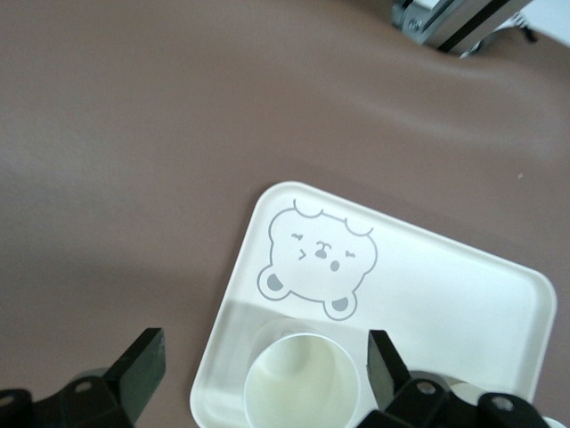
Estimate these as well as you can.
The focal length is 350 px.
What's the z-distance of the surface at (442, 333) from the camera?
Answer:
32.3 cm
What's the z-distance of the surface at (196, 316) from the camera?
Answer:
29.0 cm
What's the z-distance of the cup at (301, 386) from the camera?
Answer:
27.8 cm
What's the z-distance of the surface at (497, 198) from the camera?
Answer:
33.9 cm
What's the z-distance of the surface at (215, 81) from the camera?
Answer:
30.0 cm
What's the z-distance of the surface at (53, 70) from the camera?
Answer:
28.0 cm
